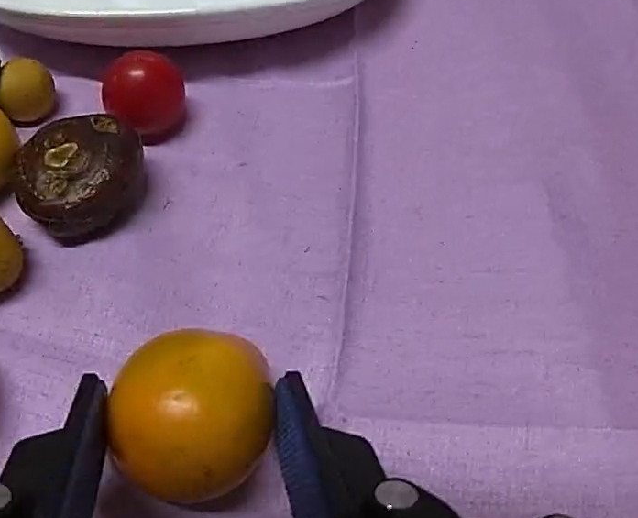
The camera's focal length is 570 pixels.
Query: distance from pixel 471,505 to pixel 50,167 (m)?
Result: 0.148 meters
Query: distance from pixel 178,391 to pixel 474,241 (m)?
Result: 0.109 meters
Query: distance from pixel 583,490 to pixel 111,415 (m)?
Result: 0.118 meters
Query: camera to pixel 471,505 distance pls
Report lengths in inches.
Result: 4.9 inches
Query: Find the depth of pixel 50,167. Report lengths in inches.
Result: 5.9 inches
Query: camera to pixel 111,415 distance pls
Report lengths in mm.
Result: 107 millimeters
